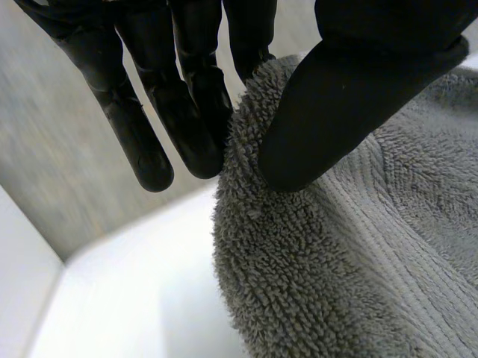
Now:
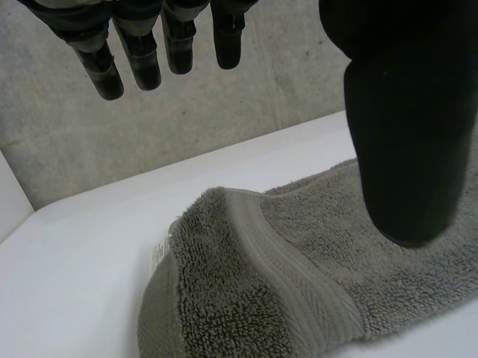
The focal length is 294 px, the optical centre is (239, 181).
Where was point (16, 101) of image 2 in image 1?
[29, 156]
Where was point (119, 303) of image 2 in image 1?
out of view
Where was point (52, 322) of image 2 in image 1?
out of view
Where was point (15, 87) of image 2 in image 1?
[26, 142]
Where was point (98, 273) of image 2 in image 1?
[169, 346]
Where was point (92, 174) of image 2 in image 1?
[115, 215]
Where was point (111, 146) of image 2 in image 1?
[131, 185]
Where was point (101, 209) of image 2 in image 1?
[139, 258]
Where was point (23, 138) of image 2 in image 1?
[41, 191]
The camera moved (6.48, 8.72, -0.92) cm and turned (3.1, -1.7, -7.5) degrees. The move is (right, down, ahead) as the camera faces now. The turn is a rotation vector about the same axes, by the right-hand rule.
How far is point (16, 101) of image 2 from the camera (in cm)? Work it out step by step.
Same point in image 1: (29, 156)
Lens distortion: small
Corrected for the turn = (29, 156) rotated by (-3.1, 1.7, 7.5) degrees = (47, 146)
Parallax in y = 146 - 101 = 45 px
Pixels from centre = 146 - 181 = -35 px
Depth = (focal length * move down - pixels from centre * move ahead) / parallax = (294 * 8.72 - (-35) * (-0.92)) / 45 = (2563.68 - 32.2) / 45 = 2531.48 / 45 = 56.3 cm
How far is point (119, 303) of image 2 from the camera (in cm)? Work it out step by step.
Same point in image 1: out of view, so can't triangulate
Depth ~ 27.0 cm
